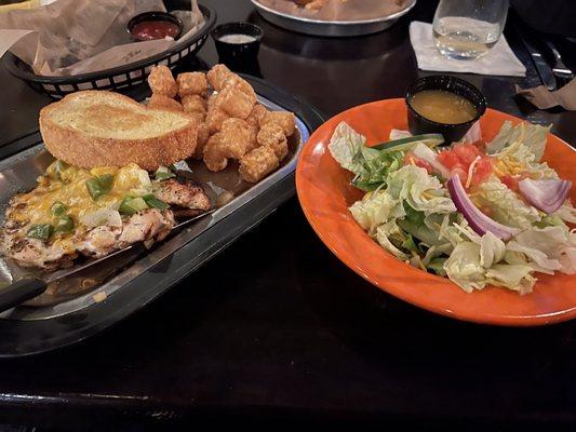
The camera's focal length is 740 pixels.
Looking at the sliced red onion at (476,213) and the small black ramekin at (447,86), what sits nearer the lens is the sliced red onion.
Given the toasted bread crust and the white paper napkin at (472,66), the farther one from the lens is the white paper napkin.
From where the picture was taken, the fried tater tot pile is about 64.1 centimetres away.
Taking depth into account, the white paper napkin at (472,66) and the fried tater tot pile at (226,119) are 30.3 centimetres apart.
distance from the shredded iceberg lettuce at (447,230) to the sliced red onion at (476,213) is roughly 2.4 centimetres
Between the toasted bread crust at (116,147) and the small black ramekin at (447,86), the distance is 27.1 centimetres.
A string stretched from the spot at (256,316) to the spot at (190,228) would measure 8.8 centimetres.
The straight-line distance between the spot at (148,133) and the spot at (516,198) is 28.6 centimetres.
